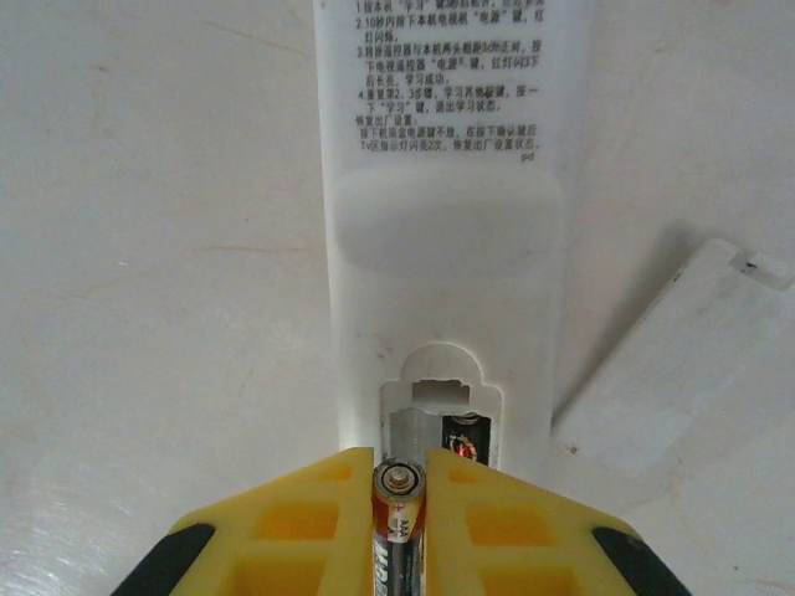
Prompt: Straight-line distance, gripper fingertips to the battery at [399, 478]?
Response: 11 millimetres

